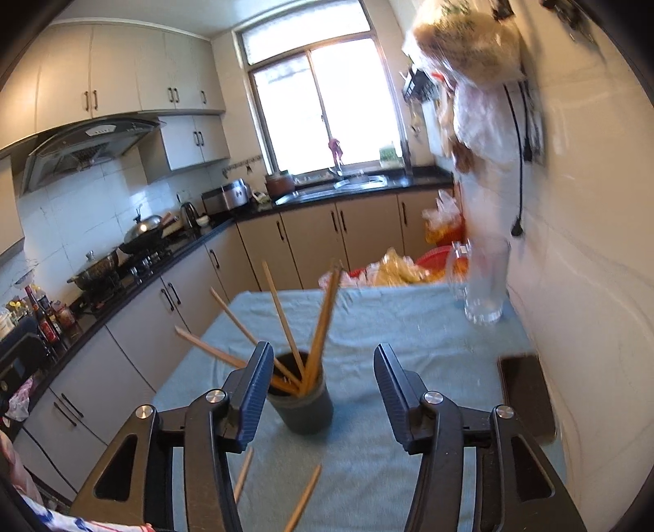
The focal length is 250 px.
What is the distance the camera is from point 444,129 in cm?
72.0

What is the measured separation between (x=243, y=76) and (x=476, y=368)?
2422mm

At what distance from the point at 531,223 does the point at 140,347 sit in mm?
1471

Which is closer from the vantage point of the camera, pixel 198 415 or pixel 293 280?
pixel 198 415

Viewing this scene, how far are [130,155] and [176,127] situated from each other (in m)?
0.40

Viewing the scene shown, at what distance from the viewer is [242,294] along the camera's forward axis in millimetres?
711

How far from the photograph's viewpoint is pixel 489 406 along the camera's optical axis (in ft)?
0.86

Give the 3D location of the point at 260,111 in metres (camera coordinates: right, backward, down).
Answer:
(-0.533, -1.759, -1.477)

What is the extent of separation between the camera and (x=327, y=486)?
231 millimetres

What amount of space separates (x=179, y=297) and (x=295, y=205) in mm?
867

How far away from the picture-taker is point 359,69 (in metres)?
1.42

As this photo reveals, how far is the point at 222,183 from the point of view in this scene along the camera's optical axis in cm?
208.1

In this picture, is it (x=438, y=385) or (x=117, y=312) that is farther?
(x=117, y=312)

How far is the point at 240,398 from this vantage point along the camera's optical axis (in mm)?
78

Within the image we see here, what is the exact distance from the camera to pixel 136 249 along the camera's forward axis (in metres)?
1.15

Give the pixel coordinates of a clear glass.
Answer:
(484,286)

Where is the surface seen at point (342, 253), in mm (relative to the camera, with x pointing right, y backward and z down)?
(127, -1591, -184)

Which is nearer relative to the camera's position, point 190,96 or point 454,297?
point 454,297

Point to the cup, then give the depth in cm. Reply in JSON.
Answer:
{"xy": [304, 407], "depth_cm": 27.0}
